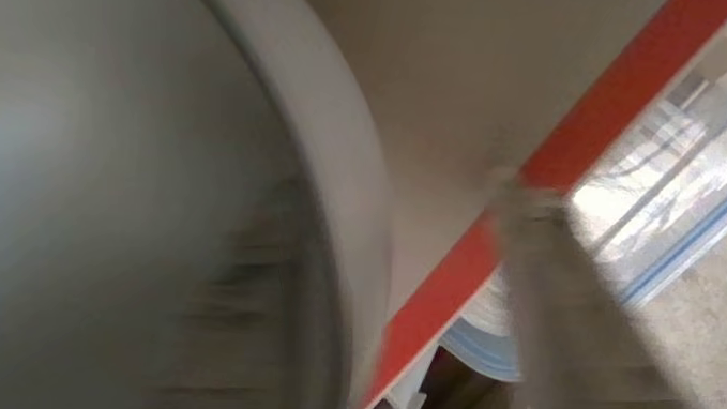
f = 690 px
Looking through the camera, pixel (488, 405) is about 0.51 meters away.
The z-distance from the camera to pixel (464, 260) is 0.14 meters.
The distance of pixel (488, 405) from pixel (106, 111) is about 0.44 meters.
